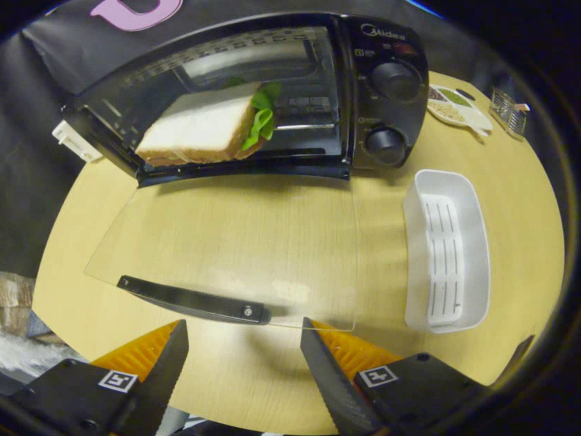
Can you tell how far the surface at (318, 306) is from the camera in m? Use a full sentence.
The camera's distance to the surface at (318, 306) comes out to 0.197 meters.
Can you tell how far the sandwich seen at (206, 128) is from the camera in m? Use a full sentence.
The camera's distance to the sandwich seen at (206, 128) comes out to 0.165 meters.
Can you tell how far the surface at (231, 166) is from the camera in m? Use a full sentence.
The camera's distance to the surface at (231, 166) comes out to 0.243 meters.
